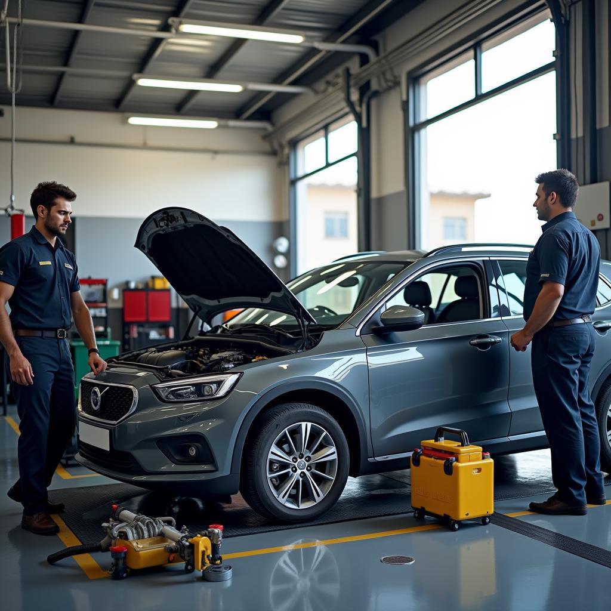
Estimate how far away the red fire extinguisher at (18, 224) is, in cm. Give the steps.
Opposite edges: (16, 212), (17, 237)
Actual span ≈ 32.8 cm
Apparent span = √((17 - 16)² + (237 - 212)²) = 25 px
Focal length ≈ 780 px
Depth = focal length × actual span / apparent span = 780 × 32.8 / 25 = 1023.4 cm
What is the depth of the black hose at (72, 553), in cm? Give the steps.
Opposite edges: (46, 559), (102, 545)
Actual span ≈ 26.1 cm
Apparent span = √((102 - 46)² + (559 - 545)²) = 58 px
Depth = focal length × actual span / apparent span = 780 × 26.1 / 58 = 351.0 cm
